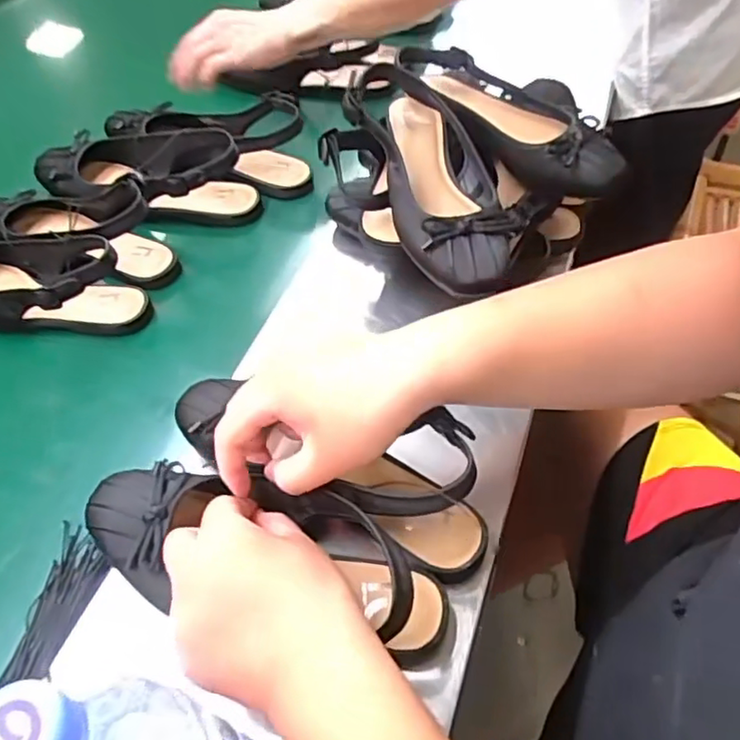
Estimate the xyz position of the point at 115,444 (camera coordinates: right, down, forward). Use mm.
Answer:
(-209, 61, 518)

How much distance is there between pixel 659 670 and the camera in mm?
342

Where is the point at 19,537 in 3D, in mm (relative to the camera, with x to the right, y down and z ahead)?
(-263, 125, 473)

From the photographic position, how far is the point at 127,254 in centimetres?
65.4

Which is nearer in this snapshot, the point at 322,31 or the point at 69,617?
the point at 69,617

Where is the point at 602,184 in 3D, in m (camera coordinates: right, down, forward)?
(0.187, -0.149, 0.505)

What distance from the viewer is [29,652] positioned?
415 mm

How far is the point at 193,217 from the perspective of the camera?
2.295 feet

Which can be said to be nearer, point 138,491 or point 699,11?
point 138,491

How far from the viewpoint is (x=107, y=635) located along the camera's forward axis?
40.0 centimetres

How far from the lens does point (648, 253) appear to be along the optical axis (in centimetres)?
41.2

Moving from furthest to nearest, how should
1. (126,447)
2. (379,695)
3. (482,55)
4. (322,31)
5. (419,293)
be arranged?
(482,55)
(322,31)
(419,293)
(126,447)
(379,695)

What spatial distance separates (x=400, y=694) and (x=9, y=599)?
308 mm

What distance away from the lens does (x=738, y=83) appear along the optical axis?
2.568ft

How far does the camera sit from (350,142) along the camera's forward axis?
575mm

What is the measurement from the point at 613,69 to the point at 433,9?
0.283 metres

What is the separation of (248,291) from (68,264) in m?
0.177

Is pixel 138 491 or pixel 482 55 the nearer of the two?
pixel 138 491

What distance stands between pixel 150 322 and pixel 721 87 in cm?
74.1

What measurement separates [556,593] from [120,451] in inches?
35.19

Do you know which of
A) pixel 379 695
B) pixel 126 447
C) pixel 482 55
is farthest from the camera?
pixel 482 55

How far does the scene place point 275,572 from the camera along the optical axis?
12.87 inches

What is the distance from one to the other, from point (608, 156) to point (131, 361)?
1.483 feet
